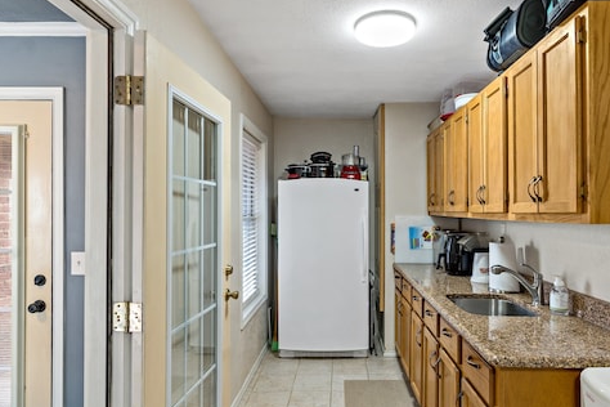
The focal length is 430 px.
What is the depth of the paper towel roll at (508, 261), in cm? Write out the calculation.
Opposite edges: (505, 240), (507, 293)
True span ≈ 33.0 cm
Span in pixels = √((507 - 505)² + (293 - 240)²) = 53 px
Distance = focal length × true span / span in pixels = 430 × 33.0 / 53 = 267.7 cm
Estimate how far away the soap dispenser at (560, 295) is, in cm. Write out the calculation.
Opposite edges: (560, 275), (560, 314)
True span ≈ 18.9 cm
Span in pixels = 314 - 275 = 39 px
Distance = focal length × true span / span in pixels = 430 × 18.9 / 39 = 208.4 cm
